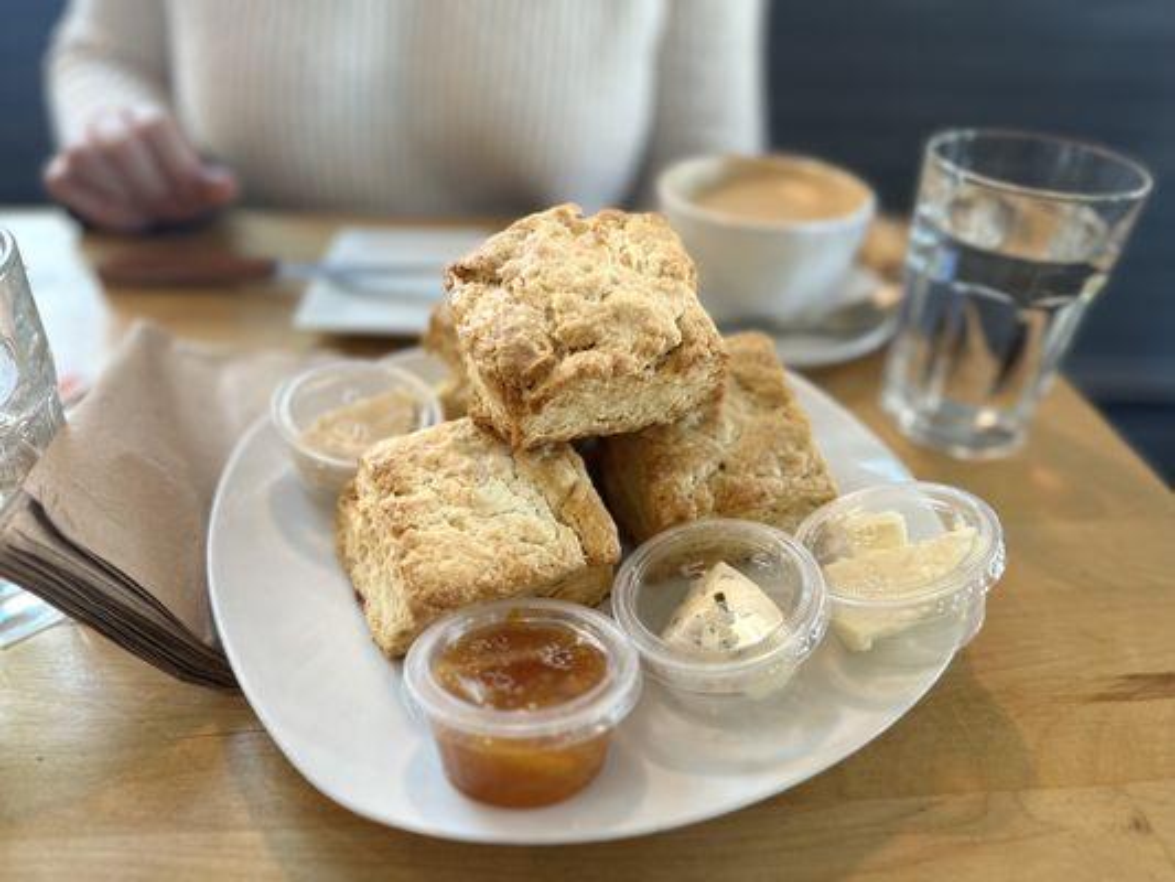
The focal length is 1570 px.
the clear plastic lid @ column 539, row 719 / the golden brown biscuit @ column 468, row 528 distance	7 cm
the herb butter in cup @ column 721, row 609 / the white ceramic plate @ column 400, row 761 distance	10 cm
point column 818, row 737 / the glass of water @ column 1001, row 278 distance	23 cm
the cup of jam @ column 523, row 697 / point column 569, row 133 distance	43 cm
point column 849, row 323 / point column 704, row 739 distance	28 cm
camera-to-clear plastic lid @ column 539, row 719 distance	41 cm
